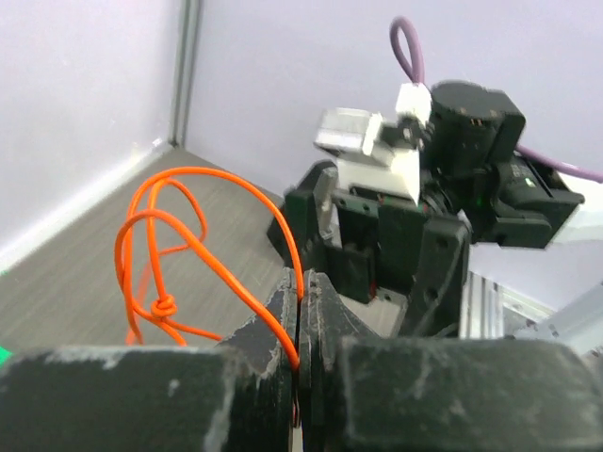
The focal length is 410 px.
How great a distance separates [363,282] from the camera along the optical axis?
310mm

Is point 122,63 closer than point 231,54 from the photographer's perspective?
Yes

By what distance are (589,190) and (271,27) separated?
2.014 feet

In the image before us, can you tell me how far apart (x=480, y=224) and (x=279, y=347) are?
0.292m

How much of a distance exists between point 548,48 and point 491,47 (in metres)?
0.084

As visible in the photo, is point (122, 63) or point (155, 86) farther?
point (155, 86)

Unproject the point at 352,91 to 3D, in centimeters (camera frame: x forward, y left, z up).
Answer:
(76.8, -9.8, 25.4)

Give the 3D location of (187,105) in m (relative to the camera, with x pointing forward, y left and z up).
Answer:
(0.908, 0.253, 0.266)

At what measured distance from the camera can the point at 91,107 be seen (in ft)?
2.201

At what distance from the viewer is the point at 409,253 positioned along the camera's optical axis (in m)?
0.272

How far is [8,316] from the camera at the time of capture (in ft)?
1.837

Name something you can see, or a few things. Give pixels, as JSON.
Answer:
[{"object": "orange cable", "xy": [160, 227]}]

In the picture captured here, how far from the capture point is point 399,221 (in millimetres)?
264

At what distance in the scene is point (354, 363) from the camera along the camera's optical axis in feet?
0.112

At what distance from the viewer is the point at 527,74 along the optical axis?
0.651m

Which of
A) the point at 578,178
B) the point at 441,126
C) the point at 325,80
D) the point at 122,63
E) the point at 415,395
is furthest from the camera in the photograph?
the point at 325,80

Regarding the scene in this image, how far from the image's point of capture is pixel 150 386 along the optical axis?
0.032 m

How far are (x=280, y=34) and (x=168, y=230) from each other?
16.44 inches
